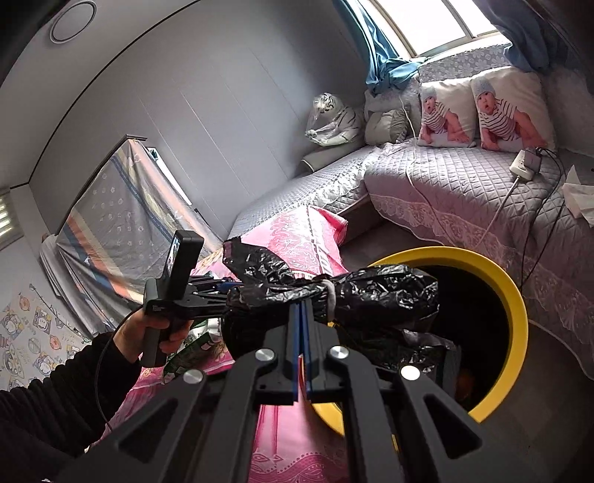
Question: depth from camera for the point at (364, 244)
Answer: 1.40 m

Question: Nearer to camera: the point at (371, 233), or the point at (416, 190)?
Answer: The point at (416, 190)

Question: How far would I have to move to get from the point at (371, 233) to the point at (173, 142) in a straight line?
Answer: 1.98 m

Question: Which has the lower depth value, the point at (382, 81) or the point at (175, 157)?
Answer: The point at (382, 81)

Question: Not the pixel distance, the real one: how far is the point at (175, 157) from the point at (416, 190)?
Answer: 2.10 m

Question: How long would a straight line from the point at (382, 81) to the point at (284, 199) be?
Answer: 1.21 m

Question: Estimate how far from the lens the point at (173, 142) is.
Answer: 1.81 m

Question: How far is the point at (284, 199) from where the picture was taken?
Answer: 1.56 m

